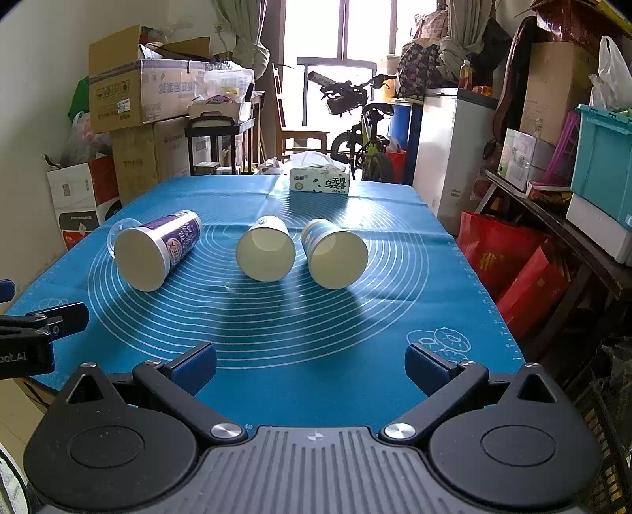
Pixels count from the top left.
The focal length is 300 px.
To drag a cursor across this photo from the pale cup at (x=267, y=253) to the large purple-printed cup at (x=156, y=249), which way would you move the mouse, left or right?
left
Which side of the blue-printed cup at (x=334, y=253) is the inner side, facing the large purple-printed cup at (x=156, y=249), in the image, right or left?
left
